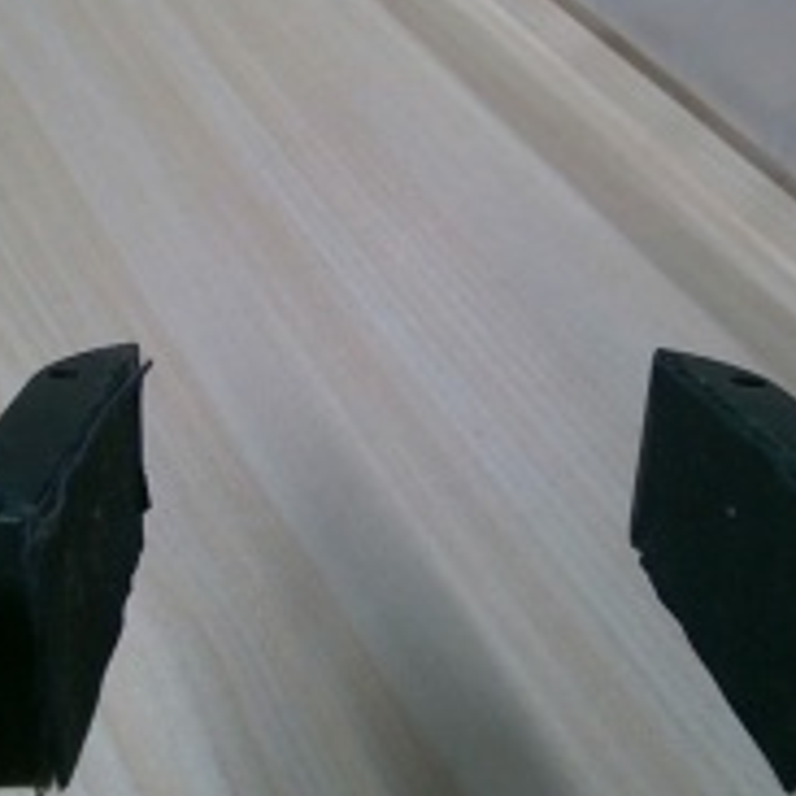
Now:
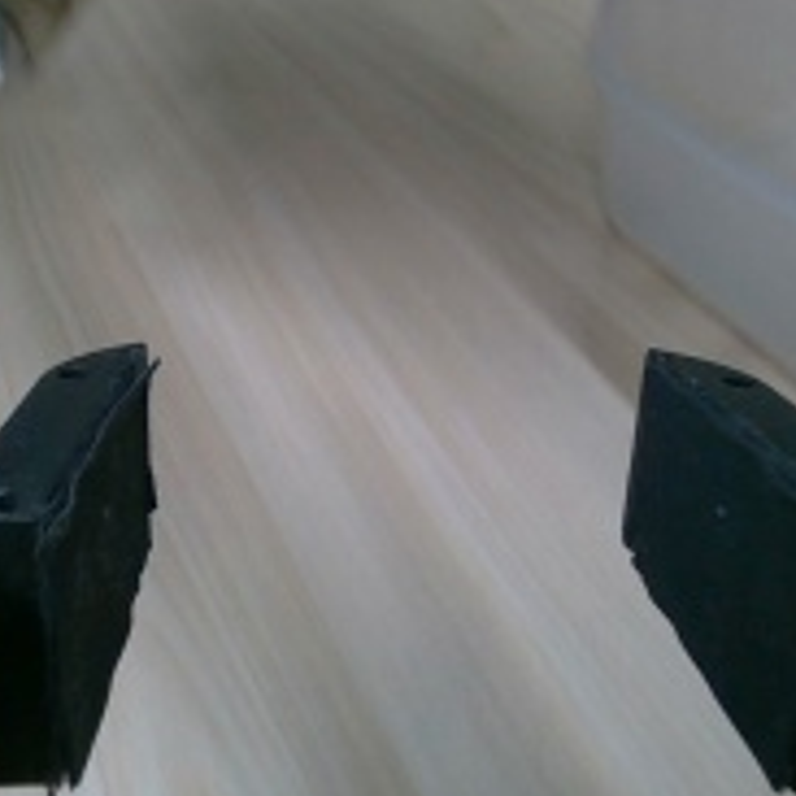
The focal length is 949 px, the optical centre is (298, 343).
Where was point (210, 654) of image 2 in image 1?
[7, 295]
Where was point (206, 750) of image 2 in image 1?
[4, 376]
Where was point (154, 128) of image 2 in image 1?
out of view
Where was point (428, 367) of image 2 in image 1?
[227, 24]
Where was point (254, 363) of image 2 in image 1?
[49, 30]
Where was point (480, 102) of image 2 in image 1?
out of view
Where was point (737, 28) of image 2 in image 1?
out of view
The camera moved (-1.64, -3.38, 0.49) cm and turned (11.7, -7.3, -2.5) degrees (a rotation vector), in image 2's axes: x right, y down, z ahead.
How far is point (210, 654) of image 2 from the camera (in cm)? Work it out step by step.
Same point in image 1: (7, 295)
Lens distortion: small
Without the rotation = (7, 295) rotated by (-11.7, 7.3, 2.5) degrees = (131, 479)
Disparity in y = 479 - 654 = -175 px
Pixels from centre = 479 - 343 = 136 px
Depth = (focal length · move down - pixels from centre · move ahead) / disparity = (949 · (-3.38) - 136 · 0.49) / (-175) = (-3207.62 - 66.64) / (-175) = -3274.26 / (-175) = 18.7 cm
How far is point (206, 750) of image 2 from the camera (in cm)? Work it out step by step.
Same point in image 1: (4, 376)
Lens distortion: small
Without the rotation = (4, 376) rotated by (-11.7, 7.3, 2.5) degrees = (121, 560)
Disparity in y = 560 - 750 = -190 px
Pixels from centre = 560 - 343 = 217 px
Depth = (focal length · move down - pixels from centre · move ahead) / disparity = (949 · (-3.38) - 217 · 0.49) / (-190) = (-3207.62 - 106.33) / (-190) = -3313.95 / (-190) = 17.4 cm
